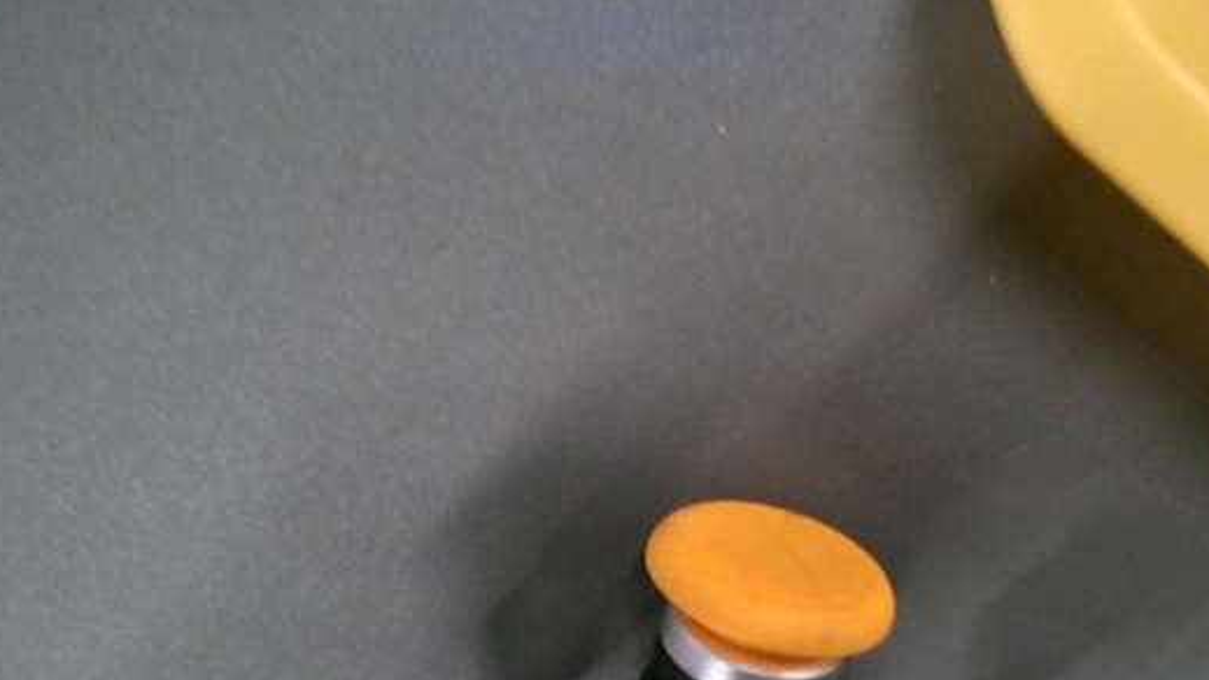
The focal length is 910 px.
the orange-yellow-capped push-button switch located at (774,585) width across (centimeters): 3.6
